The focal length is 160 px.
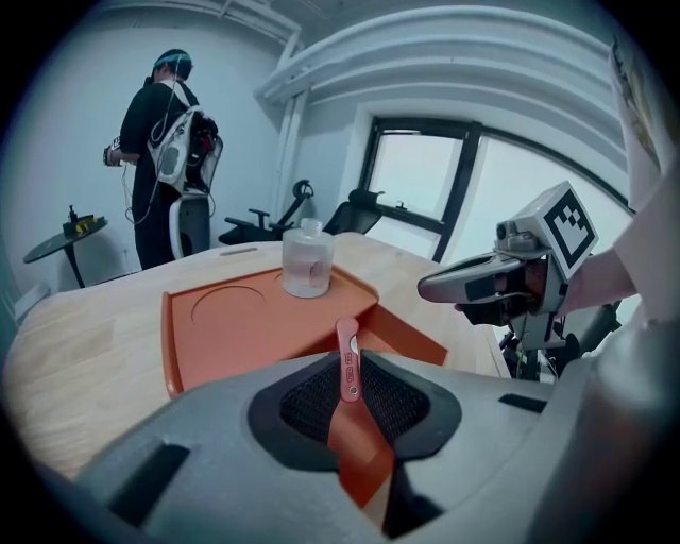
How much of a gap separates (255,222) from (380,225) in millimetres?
1484

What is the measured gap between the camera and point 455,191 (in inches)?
38.09

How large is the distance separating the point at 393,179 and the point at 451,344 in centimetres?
147.4

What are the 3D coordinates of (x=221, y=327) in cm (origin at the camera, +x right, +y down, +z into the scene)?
(-11.3, 5.2, 12.3)

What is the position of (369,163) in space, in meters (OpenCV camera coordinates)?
(0.244, -1.035, 1.354)

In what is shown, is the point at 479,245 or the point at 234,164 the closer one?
the point at 479,245

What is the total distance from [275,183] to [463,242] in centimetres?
188.7

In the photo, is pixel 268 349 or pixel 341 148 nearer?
pixel 268 349

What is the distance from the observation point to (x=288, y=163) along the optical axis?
1387 mm

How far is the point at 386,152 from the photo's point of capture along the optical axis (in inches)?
50.52

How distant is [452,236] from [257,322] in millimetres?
1392

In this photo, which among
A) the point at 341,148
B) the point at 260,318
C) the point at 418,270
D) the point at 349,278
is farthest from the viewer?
the point at 341,148

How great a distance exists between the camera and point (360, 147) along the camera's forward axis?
1244 mm

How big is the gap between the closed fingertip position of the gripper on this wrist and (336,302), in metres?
0.093

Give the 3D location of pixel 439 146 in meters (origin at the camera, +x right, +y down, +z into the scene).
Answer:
(0.779, -1.022, 0.995)

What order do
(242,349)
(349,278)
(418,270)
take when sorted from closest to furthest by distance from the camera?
(242,349) → (349,278) → (418,270)

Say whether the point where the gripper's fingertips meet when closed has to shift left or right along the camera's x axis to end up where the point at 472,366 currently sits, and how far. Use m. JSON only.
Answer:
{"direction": "right", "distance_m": 0.217}

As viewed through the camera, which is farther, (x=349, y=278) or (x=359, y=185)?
(x=359, y=185)

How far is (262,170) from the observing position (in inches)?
62.30

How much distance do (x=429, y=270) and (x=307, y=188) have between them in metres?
1.261

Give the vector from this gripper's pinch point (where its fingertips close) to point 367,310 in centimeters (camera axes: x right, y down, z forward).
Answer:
(2.3, -0.1, 9.8)

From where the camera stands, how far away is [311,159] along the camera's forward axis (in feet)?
4.746

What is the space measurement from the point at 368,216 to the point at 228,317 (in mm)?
1095

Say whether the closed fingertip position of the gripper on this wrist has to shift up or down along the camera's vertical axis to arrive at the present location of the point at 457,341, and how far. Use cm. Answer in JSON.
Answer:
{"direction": "down", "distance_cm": 8.6}

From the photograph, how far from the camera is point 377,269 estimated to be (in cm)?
50.0

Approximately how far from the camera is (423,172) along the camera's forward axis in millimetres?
1145

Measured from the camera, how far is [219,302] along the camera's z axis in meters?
0.150
